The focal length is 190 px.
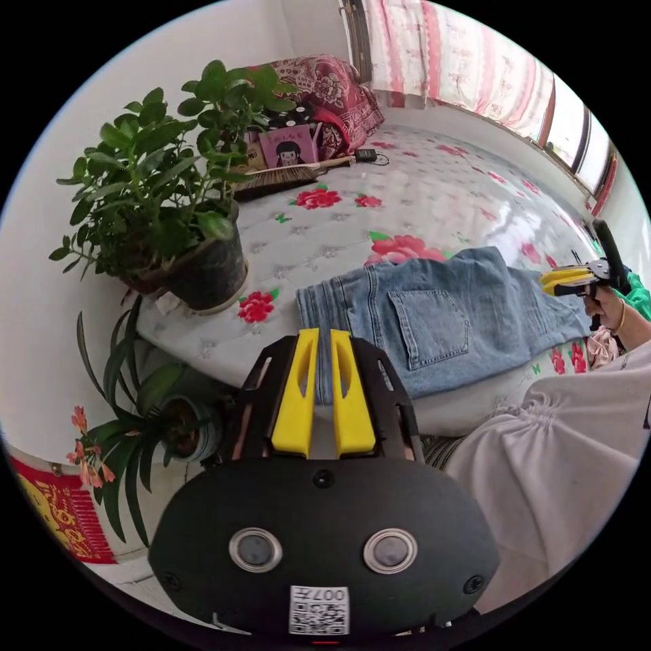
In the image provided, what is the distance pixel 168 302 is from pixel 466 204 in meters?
1.289

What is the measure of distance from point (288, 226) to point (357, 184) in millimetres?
403

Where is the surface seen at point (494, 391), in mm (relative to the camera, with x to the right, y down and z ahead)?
(389, 144, 332)

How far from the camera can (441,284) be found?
0.421 m

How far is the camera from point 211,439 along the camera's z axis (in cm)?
73.4

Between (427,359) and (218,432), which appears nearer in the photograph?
(427,359)

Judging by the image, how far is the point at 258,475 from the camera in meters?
0.046

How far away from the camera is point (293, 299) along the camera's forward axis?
0.482 meters

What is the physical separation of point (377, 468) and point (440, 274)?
0.493 meters

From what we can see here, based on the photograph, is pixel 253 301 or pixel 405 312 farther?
pixel 253 301

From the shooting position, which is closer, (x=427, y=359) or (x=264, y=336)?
(x=427, y=359)

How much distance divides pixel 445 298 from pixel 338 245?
33.9 cm

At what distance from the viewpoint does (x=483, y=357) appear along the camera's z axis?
353 mm

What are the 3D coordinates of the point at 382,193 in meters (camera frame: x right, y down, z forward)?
(0.226, -0.572, 0.665)

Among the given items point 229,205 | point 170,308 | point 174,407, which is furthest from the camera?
point 174,407

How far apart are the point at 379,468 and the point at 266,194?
3.219ft

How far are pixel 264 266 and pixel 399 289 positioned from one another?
1.280 feet

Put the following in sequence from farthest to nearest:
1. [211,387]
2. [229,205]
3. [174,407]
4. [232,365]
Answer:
[211,387] > [174,407] > [232,365] > [229,205]

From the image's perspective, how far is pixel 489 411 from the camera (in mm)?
320

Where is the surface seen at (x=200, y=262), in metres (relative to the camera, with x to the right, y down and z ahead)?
(-0.254, -0.133, 0.316)

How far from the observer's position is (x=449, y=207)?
624mm

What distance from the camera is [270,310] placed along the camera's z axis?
47.2cm

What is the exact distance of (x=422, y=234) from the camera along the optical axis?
1.803ft
